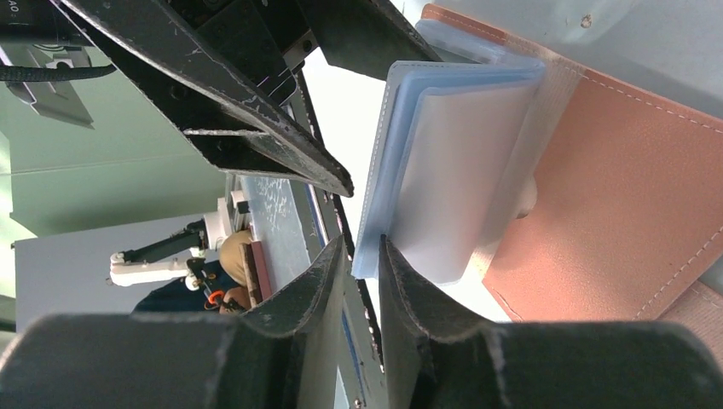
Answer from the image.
Compute the depth of the spot at pixel x=233, y=89 in camera coordinates.
A. 23.4 centimetres
B. 12.1 centimetres
B.
Depth estimate for the spot at pixel x=536, y=218, please.
A. 10.5 centimetres
B. 15.2 centimetres
B.
What's the depth of the spot at pixel x=485, y=106 in this frame?
A. 12.8 centimetres
B. 54.9 centimetres
C. 26.5 centimetres
D. 6.2 centimetres
A.
how far away is the spot at pixel x=265, y=54 from the camera in this shot
A. 6.7 centimetres
B. 17.1 centimetres
C. 4.2 centimetres
D. 10.7 centimetres
B.
At what distance from the camera does the spot at pixel x=298, y=238 appear?
A. 48.8 centimetres
B. 25.5 centimetres
A.
Work out whether the spot at pixel x=197, y=182 or the spot at pixel x=435, y=321 is the more distant one.
A. the spot at pixel x=435, y=321
B. the spot at pixel x=197, y=182
B.
